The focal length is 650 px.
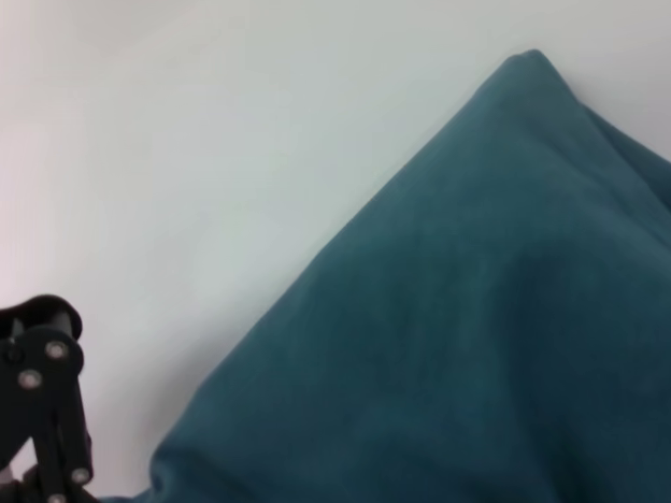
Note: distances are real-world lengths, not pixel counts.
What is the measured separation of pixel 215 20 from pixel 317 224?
5.05 inches

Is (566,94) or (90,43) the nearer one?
(566,94)

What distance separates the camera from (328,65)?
0.302 m

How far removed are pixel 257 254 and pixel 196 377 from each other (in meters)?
0.058

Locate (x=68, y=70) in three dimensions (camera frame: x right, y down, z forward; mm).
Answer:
(-143, -97, 353)

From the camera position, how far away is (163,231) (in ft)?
0.994

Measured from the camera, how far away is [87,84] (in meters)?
0.346

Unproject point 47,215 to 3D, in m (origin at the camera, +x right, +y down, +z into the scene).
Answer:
(-0.142, -0.018, 0.327)

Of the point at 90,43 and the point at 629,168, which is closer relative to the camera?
the point at 629,168

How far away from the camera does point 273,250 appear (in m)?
0.282

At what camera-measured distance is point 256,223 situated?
0.289 meters

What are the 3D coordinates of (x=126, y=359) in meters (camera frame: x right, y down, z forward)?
(-0.092, 0.047, 0.288)

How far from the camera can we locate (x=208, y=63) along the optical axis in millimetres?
325

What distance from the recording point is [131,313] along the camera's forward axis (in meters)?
0.295

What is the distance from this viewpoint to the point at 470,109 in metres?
0.271

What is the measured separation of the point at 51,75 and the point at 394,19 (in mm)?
189

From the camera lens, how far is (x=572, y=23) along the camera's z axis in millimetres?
268

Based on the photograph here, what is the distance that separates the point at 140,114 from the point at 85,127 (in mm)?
32

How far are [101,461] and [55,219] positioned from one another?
121mm

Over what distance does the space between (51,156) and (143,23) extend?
8.5 cm
